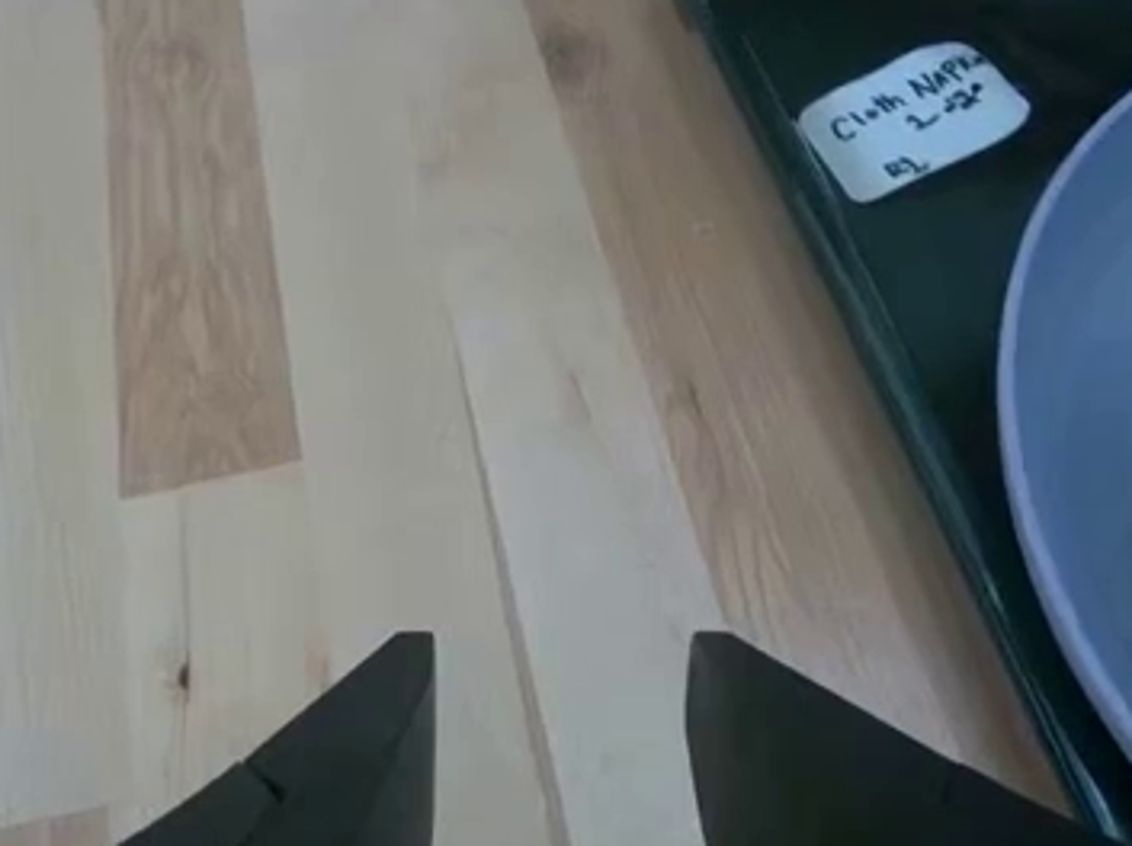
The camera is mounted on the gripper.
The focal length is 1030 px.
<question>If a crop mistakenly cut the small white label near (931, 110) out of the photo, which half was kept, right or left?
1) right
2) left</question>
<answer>2</answer>
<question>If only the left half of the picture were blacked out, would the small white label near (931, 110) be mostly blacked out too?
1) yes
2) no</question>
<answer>2</answer>
